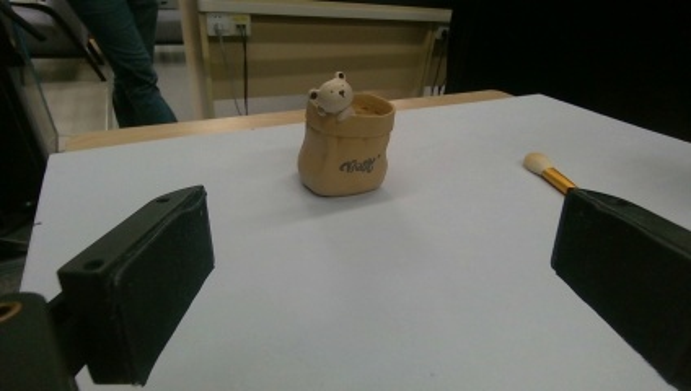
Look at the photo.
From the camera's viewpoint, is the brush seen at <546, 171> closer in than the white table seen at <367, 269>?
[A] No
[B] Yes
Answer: A
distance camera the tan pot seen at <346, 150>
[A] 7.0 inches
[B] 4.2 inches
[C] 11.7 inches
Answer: C
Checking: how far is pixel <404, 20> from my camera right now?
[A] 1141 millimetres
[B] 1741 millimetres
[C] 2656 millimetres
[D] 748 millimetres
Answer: B
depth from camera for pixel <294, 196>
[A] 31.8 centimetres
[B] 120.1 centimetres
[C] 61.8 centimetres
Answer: A
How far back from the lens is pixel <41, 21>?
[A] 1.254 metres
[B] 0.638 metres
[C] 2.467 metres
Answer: C
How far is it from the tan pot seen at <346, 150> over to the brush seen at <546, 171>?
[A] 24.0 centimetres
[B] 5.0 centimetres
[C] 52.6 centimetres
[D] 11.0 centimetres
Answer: A
